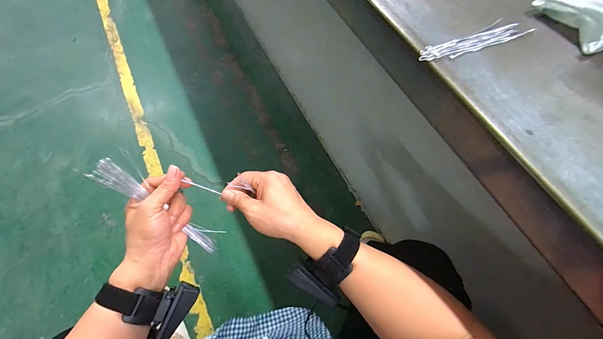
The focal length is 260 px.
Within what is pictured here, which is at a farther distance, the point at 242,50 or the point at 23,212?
the point at 242,50

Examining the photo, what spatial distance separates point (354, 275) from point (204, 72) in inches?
41.49

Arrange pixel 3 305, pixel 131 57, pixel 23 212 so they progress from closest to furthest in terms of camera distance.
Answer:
pixel 3 305, pixel 23 212, pixel 131 57

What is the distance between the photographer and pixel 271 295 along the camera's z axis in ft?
2.453

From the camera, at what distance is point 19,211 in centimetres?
82.7

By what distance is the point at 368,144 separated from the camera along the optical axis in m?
0.630

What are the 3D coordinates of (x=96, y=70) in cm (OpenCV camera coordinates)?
(-83.1, -40.0, 106.4)

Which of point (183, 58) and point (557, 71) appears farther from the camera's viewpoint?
point (183, 58)

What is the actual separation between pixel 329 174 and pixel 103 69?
3.297 feet

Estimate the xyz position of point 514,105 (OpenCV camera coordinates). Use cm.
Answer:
(17.6, -5.3, 21.7)

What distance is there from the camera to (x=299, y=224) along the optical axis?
31.1 centimetres

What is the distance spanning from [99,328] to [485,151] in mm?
410

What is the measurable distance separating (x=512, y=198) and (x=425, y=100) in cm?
11.3

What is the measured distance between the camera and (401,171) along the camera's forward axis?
1.801 feet

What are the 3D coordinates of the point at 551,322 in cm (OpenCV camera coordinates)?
(28.2, 17.3, 29.6)

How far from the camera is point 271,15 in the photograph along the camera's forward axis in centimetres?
107.9

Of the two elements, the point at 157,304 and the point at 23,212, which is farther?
the point at 23,212

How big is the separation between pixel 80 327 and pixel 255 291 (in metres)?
0.520

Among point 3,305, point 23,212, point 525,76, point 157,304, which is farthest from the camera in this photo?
point 23,212

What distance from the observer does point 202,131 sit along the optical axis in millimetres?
976

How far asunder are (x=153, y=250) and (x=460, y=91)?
0.360 m

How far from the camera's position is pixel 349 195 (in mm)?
884

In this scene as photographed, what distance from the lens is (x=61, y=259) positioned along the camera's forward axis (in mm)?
767
